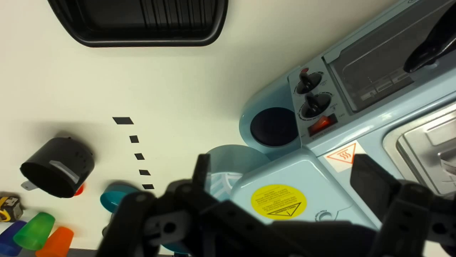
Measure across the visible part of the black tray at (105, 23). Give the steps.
Actual size ≈ 24.3 cm
Edge pixels: (61, 23), (223, 23)
Size in the image = 223 − 61 = 162 px
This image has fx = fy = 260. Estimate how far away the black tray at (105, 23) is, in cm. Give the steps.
Distance from the camera = focal length × actual size ÷ size in the image = 260 × 24.3 ÷ 162 = 39.0 cm
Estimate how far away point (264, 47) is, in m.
0.407
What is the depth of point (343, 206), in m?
0.239
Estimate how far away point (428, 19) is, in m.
0.271
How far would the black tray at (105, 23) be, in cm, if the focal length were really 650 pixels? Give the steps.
Distance from the camera = focal length × actual size ÷ size in the image = 650 × 24.3 ÷ 162 = 97.5 cm
